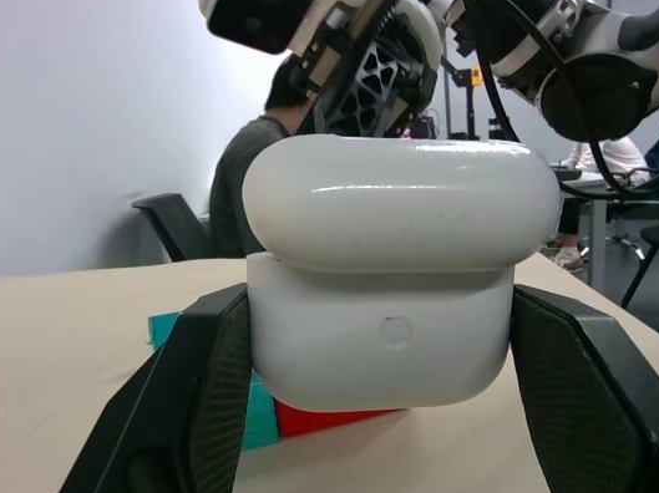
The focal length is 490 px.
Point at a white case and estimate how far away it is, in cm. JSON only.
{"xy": [384, 286], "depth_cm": 8.7}
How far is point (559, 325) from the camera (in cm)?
7.8
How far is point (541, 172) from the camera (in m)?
0.08
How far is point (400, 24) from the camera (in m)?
0.21
